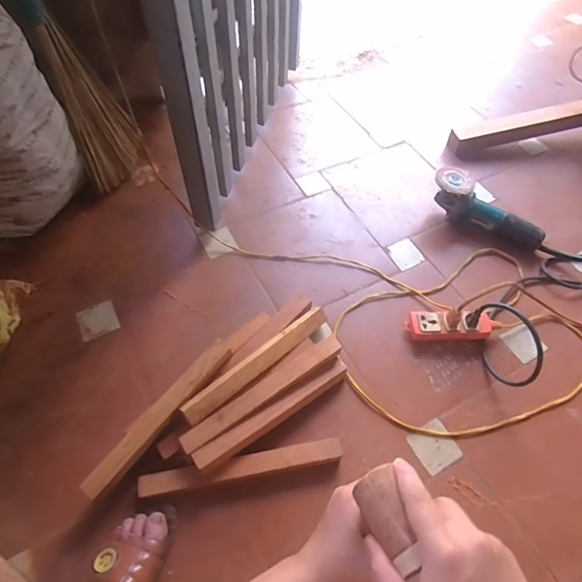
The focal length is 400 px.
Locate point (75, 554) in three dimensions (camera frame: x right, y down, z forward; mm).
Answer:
(-327, 401, 607)

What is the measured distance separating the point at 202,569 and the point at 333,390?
35.8 cm

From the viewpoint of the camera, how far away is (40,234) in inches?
36.26

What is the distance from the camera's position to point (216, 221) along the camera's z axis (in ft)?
3.13

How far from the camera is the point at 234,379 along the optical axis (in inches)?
28.09

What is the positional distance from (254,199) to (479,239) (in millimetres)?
581

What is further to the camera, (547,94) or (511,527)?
(547,94)

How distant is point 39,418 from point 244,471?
15.33 inches

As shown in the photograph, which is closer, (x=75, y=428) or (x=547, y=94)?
(x=75, y=428)

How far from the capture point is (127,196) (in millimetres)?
998

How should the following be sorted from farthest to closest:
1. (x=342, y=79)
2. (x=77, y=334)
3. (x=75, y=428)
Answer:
(x=342, y=79)
(x=77, y=334)
(x=75, y=428)

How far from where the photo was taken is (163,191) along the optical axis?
102.3 cm

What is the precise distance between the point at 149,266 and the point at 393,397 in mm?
632

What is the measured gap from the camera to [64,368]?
2.538 ft

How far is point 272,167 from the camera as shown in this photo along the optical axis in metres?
1.11

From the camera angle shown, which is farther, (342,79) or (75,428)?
(342,79)

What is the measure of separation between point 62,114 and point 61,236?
0.874 feet

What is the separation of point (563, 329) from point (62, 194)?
1.14m

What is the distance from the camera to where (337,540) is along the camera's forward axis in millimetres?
375

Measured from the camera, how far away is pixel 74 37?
2.908ft

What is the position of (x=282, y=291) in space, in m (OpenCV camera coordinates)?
(-0.019, 0.001, 0.886)

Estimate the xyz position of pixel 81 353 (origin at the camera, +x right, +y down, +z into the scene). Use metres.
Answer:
(-0.415, 0.123, 0.791)

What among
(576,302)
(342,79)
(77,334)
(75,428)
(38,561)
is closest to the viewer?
(38,561)
